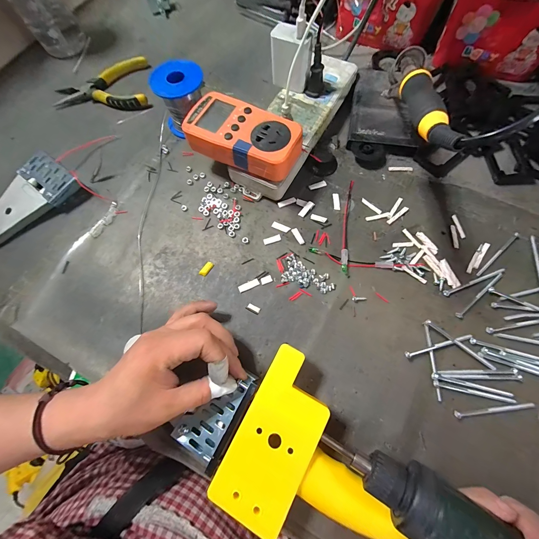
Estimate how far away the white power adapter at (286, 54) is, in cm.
31.5
